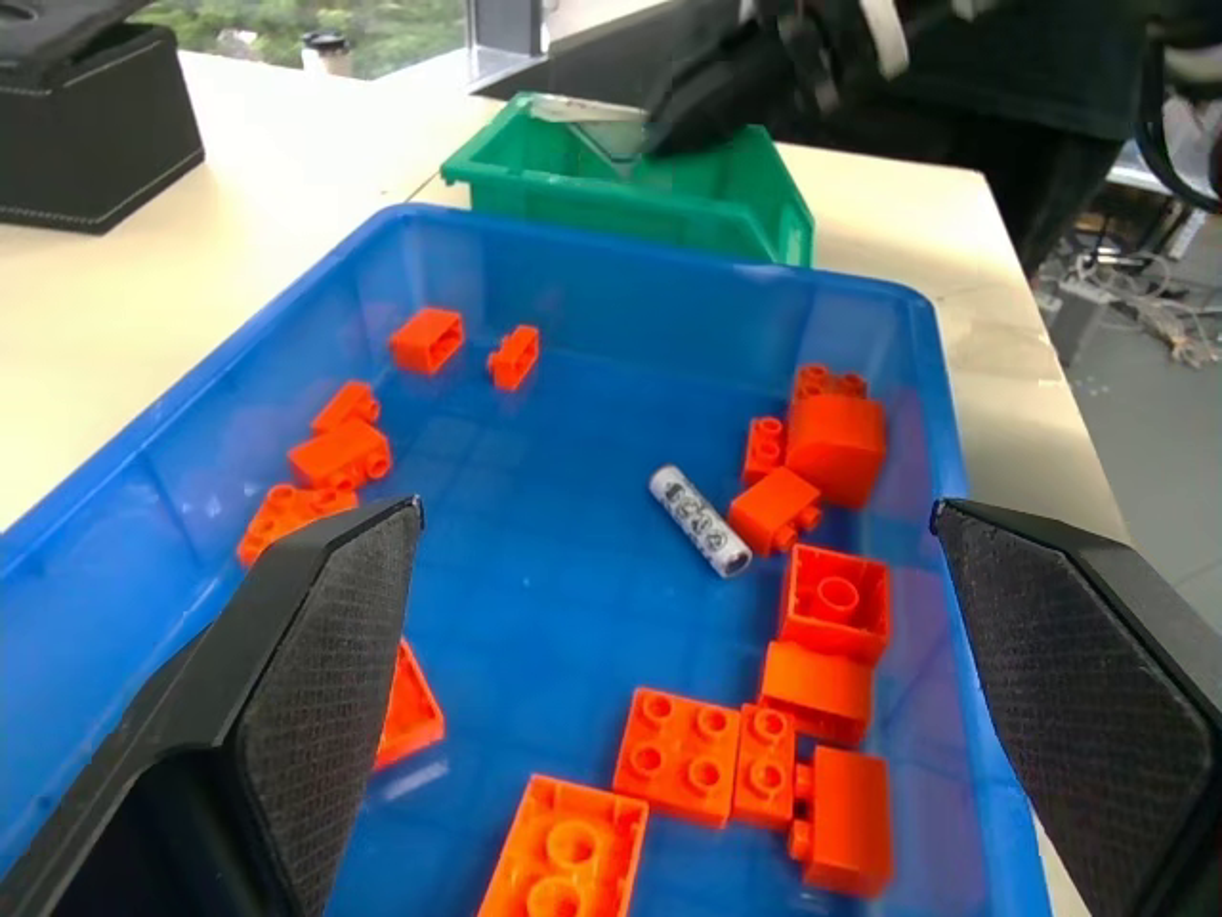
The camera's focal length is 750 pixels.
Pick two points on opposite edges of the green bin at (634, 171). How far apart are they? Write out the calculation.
Actual size ≈ 18.1 cm
Edge pixels: (468, 142), (802, 201)
Size in the image = √((802 - 468)² + (201 - 142)²) = 339 px
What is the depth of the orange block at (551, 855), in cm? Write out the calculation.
Actual size ≈ 3.1 cm
Edge pixels: (505, 844), (635, 877)
Size in the image = √((635 - 505)² + (877 - 844)²) = 134 px
Distance from the camera = focal length × actual size / size in the image = 750 × 3.1 / 134 = 17.4 cm
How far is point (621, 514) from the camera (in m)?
0.273
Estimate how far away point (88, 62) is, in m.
0.411
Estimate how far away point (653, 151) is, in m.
0.403
